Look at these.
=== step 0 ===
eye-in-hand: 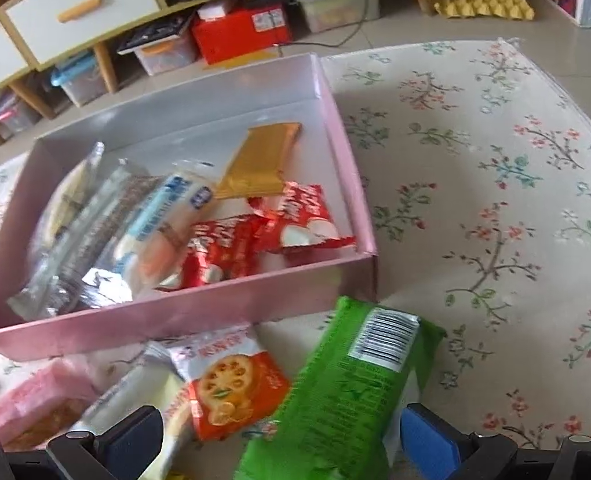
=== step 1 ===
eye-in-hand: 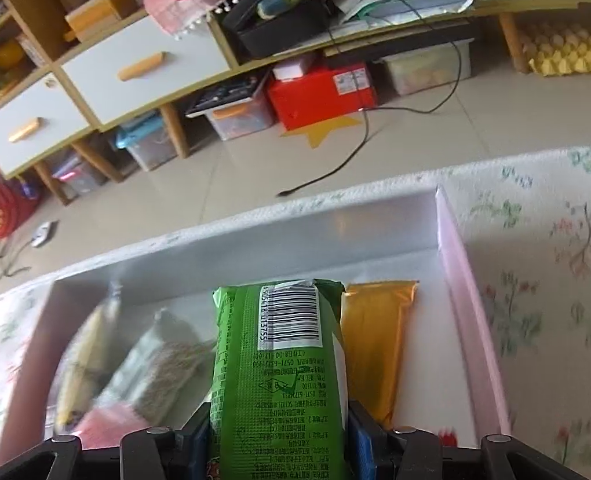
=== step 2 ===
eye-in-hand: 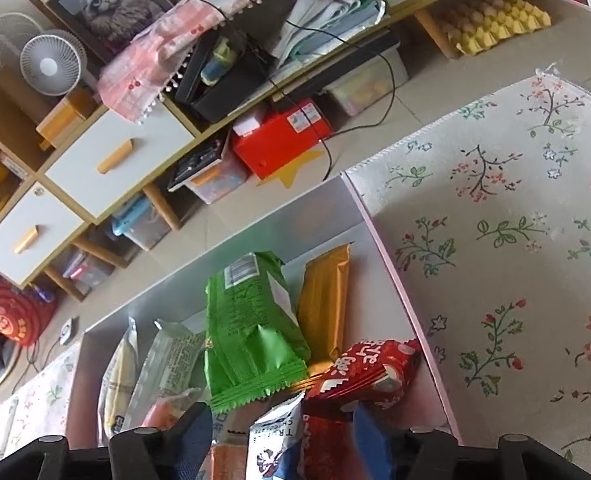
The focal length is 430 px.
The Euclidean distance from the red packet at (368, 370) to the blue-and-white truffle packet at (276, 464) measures 5 centimeters.
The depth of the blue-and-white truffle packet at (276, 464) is 15 centimeters.
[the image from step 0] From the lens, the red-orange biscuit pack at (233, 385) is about 20 centimeters away.
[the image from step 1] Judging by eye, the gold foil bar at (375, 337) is 19 centimeters from the camera.
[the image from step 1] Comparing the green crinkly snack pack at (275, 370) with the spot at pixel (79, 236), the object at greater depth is the spot at pixel (79, 236).
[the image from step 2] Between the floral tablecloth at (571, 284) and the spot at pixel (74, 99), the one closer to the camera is the floral tablecloth at (571, 284).
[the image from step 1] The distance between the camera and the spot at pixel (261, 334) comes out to 12 centimeters.
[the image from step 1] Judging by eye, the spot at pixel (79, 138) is 101 centimeters from the camera.
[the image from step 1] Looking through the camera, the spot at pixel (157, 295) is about 27 centimeters away.
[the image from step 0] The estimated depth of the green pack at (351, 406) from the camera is 15 centimeters.
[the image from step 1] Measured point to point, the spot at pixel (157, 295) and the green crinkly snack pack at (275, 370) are 17 centimeters apart.
